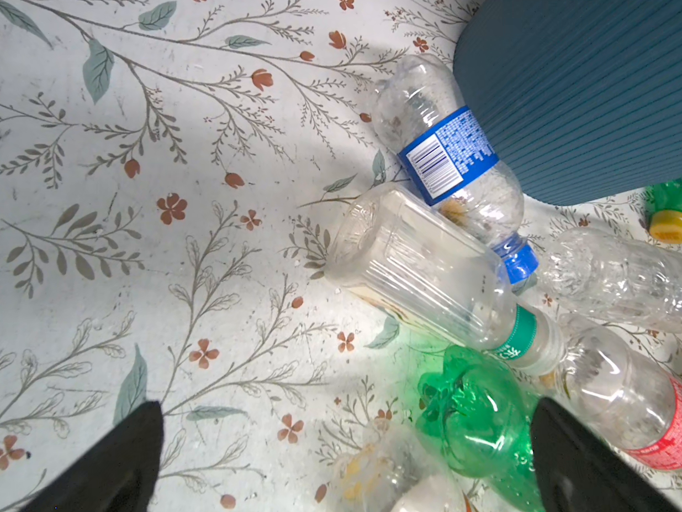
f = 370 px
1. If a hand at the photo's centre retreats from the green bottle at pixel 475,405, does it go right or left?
left
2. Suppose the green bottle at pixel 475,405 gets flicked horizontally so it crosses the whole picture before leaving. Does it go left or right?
left
